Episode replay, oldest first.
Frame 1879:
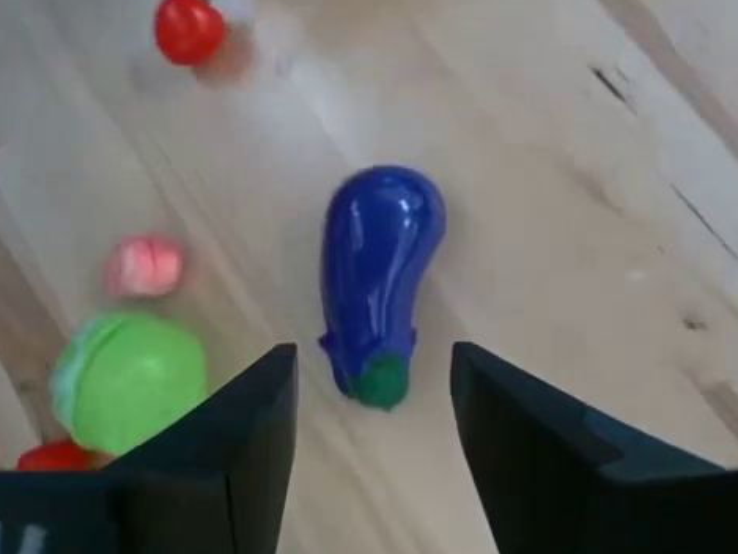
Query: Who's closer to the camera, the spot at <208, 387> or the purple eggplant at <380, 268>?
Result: The purple eggplant at <380, 268>
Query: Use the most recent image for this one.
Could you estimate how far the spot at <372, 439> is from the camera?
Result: 17.5 centimeters
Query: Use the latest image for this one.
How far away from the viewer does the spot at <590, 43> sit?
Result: 15.8 centimeters
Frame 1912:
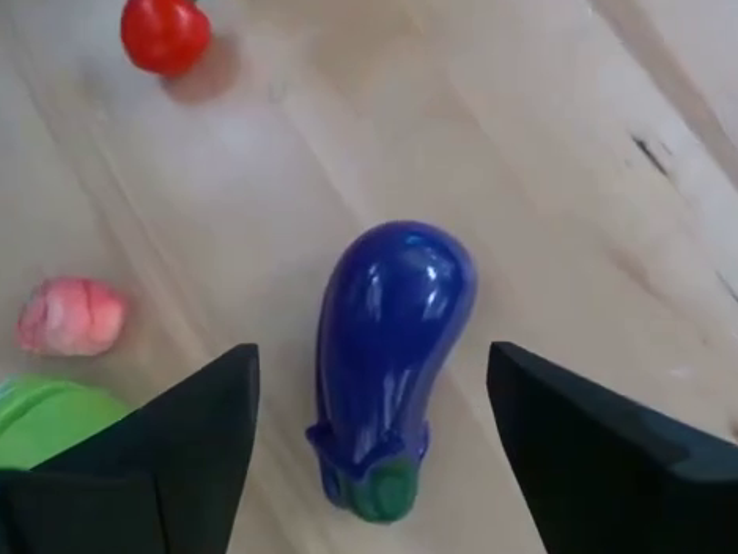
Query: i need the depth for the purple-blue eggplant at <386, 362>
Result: 11.5 centimeters
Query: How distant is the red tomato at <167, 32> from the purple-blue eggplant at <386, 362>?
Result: 11.0 centimeters
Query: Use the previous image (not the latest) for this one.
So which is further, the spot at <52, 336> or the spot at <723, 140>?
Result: The spot at <52, 336>
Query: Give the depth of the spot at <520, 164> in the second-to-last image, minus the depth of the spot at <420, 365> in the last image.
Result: 4.7 centimeters
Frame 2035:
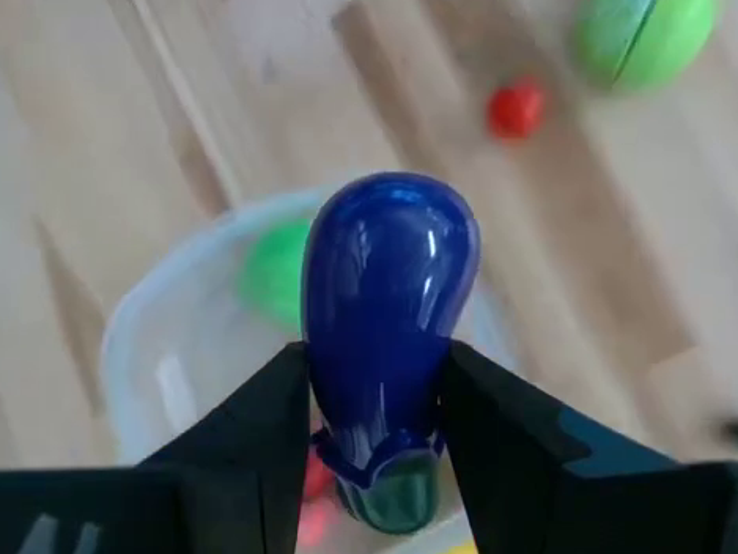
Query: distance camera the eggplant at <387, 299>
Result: 8.8 centimeters
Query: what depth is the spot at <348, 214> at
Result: 9.0 centimeters
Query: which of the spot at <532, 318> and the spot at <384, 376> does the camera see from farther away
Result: The spot at <532, 318>
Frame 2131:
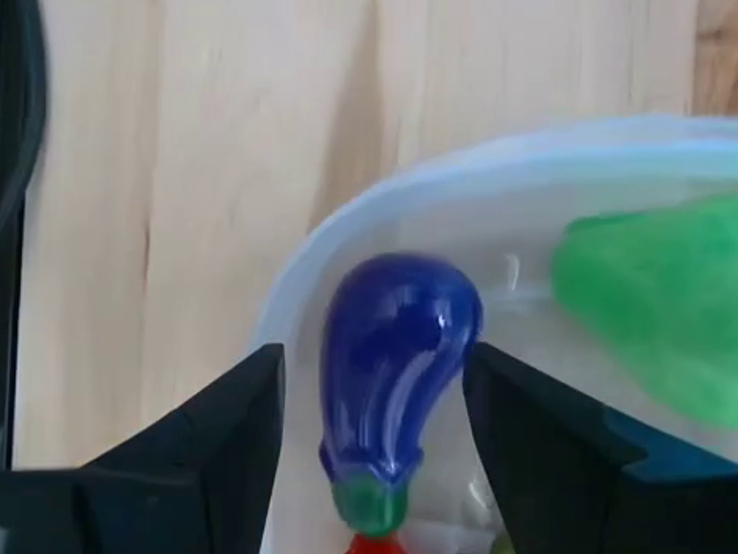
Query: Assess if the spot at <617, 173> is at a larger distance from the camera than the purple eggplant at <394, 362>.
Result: Yep
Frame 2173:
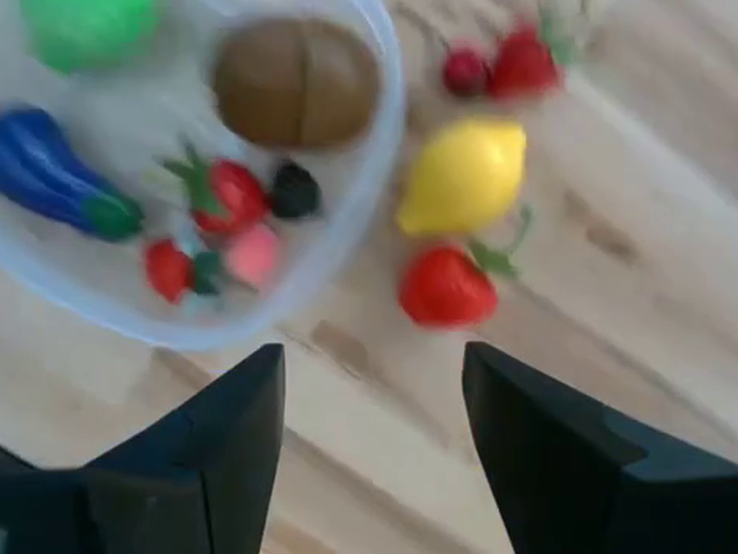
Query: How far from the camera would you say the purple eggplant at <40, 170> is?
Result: 19.8 centimeters
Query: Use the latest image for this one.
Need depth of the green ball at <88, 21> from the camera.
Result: 17.8 centimeters
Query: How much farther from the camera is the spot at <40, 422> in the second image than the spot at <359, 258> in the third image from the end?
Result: 2.3 centimeters
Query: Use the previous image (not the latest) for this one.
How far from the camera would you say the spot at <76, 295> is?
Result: 16.7 centimeters
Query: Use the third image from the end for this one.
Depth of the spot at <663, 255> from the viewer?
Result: 25.5 centimeters
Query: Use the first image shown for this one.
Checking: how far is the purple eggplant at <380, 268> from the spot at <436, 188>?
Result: 3.1 centimeters
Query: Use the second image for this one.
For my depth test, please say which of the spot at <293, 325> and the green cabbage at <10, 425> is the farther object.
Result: The spot at <293, 325>
